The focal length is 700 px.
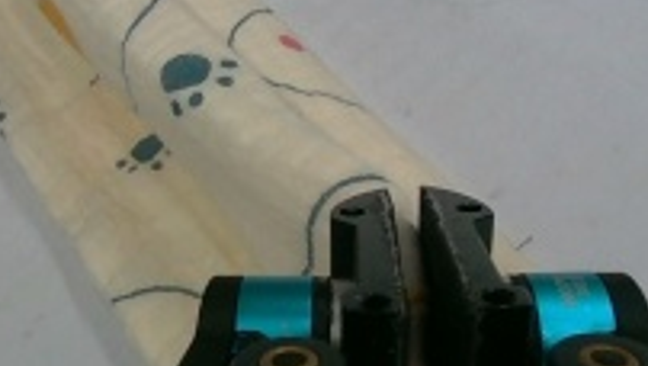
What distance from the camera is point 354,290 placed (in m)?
0.081

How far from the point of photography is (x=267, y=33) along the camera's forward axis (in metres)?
0.184

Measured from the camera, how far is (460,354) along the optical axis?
81 mm

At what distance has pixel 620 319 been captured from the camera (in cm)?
7.8

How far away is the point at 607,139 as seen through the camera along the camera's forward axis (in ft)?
0.534

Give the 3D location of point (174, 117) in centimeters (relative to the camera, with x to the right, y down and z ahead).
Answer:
(-3.2, -1.4, 15.3)

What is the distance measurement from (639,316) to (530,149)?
9.2 cm

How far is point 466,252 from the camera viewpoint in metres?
0.087

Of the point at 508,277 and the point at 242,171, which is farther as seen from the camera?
the point at 242,171

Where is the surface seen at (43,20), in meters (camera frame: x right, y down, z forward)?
(-0.095, -0.055, 0.240)

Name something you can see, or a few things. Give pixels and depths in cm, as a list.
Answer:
- cloth (136, 49): 16.8 cm

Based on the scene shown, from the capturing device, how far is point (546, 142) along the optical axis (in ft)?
0.547

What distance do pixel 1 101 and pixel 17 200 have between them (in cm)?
3.8

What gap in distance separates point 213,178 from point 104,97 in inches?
3.14

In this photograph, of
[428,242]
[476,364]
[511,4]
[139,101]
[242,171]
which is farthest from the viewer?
[511,4]

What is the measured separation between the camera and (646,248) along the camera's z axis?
0.145 meters

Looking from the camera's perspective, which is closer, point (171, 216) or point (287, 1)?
point (171, 216)

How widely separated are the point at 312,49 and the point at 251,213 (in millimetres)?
84
